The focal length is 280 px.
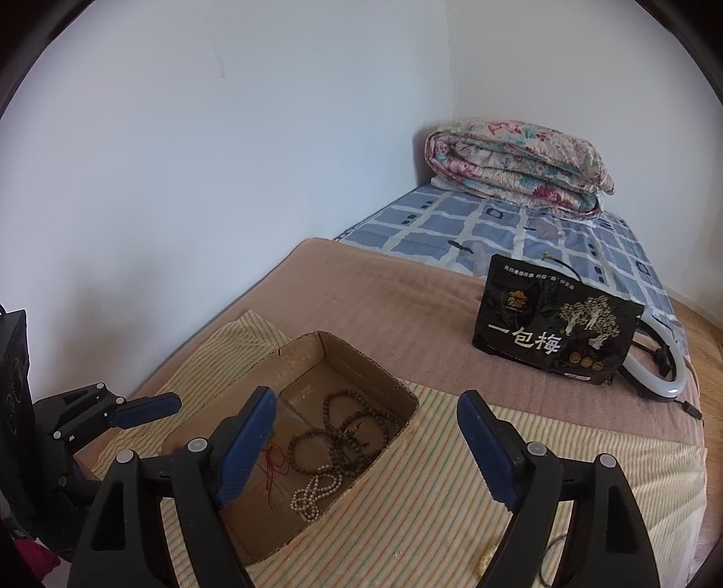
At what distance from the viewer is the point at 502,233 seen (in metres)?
0.69

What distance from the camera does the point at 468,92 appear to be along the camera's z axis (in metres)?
1.02

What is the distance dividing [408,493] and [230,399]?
0.23 meters

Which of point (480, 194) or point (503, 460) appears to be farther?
point (480, 194)

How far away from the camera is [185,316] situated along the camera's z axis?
1.435 feet

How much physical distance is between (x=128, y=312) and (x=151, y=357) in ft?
0.32

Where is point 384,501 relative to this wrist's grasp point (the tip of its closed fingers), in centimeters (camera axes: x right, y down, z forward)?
(2.1, 15.7, 11.1)

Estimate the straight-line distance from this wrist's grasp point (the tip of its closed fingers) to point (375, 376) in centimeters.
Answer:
18.2

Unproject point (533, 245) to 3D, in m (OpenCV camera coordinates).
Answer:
(0.469, -0.189, 0.646)

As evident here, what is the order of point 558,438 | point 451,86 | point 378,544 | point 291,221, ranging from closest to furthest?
1. point 378,544
2. point 558,438
3. point 291,221
4. point 451,86

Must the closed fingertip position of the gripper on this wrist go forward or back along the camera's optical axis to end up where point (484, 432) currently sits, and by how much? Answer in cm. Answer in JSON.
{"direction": "back", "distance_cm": 4.2}

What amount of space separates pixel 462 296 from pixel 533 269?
0.619 ft

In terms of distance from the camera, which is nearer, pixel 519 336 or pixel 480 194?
pixel 519 336

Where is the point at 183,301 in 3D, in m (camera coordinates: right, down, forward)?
(-0.324, -0.023, 0.425)

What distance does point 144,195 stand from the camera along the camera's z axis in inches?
11.69

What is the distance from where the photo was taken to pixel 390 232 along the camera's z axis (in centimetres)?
71.9

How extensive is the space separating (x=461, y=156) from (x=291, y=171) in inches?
27.79

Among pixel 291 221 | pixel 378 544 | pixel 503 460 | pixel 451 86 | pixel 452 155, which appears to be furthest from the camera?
pixel 451 86

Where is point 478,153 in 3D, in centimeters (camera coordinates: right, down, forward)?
(42.4, -59.1, 83.5)

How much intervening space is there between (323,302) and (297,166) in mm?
317

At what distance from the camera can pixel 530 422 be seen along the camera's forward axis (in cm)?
28.2

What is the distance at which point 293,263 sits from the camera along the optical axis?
583 mm

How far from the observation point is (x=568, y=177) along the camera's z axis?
69.4 cm

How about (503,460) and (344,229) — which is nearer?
(503,460)

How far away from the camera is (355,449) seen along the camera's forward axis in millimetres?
283

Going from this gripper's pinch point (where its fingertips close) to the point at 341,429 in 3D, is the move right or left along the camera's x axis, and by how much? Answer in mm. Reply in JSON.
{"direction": "left", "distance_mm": 26}

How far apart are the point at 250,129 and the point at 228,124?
0.164ft
